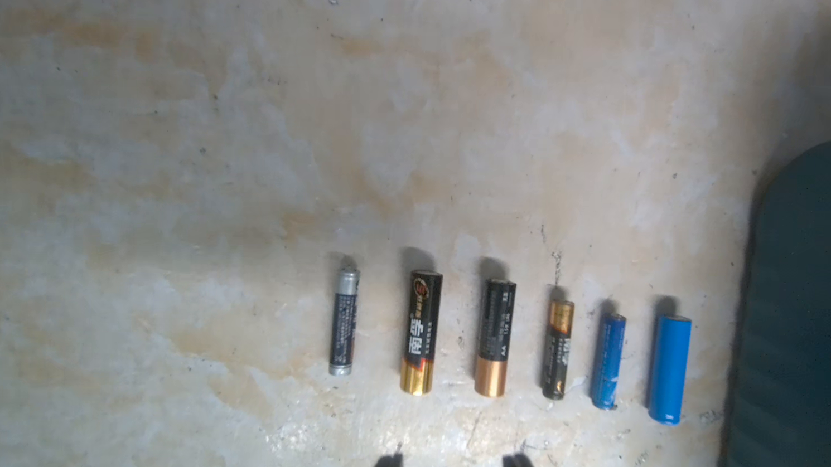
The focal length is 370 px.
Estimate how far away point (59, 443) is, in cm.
15.2
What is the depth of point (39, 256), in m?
0.145
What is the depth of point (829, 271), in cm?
14.5
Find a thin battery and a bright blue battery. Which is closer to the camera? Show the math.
Thin battery: at (343, 327), depth ≈ 15.6 cm
Bright blue battery: at (674, 327), depth ≈ 17.6 cm
Comparison: 15.6 < 17.6
Answer: thin battery
